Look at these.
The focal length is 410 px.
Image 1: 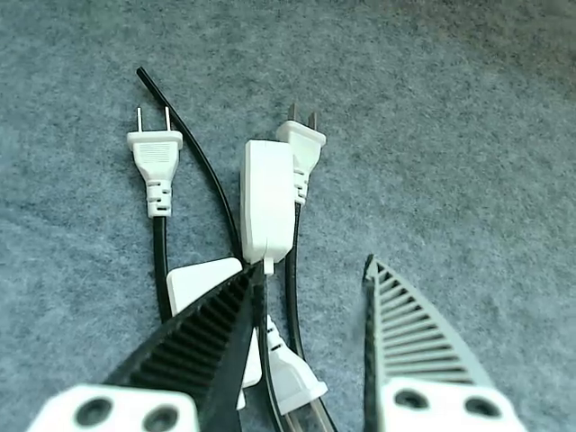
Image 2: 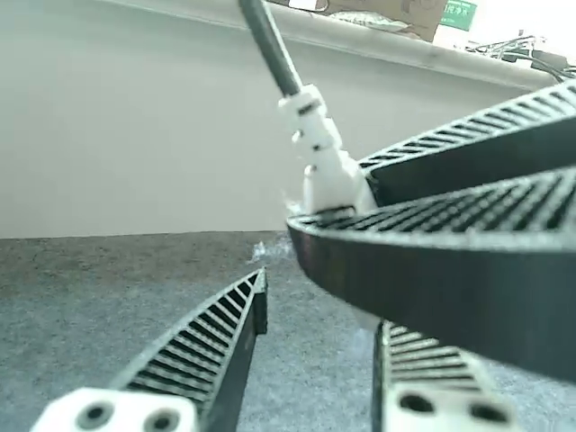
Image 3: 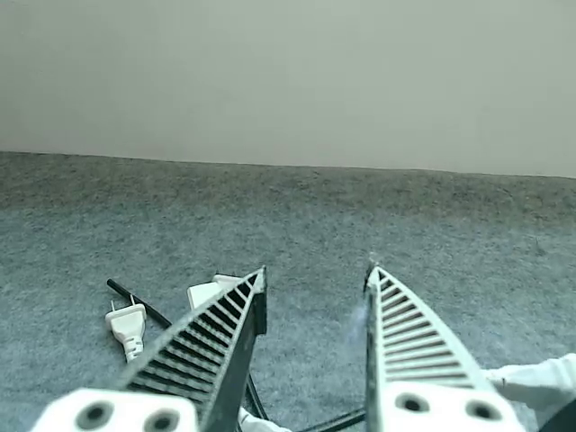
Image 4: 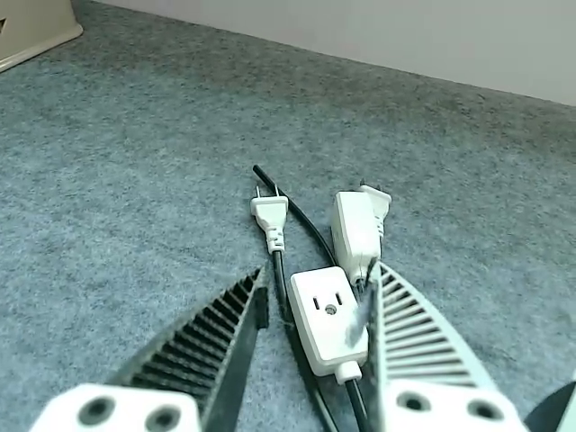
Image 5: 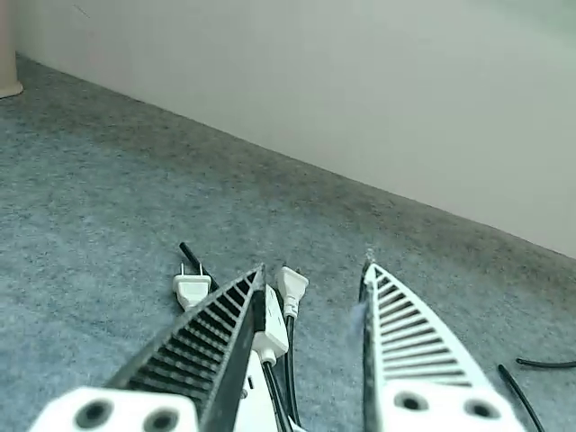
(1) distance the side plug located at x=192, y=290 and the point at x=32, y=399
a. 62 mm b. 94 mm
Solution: b
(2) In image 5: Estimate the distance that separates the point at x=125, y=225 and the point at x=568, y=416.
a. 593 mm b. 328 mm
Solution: b
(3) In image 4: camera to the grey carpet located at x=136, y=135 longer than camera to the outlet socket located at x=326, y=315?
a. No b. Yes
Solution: b
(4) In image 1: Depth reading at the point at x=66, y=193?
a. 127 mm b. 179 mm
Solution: b
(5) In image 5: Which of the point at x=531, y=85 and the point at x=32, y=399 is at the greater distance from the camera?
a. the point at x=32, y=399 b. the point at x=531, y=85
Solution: b
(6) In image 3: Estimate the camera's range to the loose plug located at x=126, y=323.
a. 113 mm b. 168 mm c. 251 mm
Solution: c
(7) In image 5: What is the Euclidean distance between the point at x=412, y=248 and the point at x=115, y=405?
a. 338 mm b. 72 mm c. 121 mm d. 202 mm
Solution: a
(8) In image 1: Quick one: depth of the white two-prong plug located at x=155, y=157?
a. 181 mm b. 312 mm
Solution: a
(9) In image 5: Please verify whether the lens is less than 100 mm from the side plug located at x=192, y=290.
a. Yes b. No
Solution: b
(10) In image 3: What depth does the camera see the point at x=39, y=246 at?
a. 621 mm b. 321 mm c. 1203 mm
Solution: b
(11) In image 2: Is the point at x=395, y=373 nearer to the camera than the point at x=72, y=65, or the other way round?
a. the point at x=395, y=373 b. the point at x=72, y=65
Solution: a
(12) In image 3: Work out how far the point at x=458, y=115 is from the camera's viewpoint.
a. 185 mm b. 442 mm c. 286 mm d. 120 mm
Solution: b
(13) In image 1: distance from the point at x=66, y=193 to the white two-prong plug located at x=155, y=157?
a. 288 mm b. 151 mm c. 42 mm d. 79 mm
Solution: c
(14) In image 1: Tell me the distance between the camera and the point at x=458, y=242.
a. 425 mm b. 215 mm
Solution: b
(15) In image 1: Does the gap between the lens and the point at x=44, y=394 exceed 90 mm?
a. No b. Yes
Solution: b
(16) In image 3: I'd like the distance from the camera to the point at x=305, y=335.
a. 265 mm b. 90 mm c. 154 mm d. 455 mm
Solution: a
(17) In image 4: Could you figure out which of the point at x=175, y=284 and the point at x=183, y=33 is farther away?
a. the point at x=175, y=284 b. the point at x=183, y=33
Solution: b
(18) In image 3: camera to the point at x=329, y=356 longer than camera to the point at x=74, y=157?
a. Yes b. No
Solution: b
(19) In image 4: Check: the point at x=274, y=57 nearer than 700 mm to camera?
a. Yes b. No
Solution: a
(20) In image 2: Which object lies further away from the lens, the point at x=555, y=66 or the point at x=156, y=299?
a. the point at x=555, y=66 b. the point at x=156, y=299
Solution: a
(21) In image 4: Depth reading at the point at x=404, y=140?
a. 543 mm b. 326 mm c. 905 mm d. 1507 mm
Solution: b
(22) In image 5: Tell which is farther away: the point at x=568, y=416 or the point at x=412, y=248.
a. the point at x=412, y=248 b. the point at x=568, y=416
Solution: a
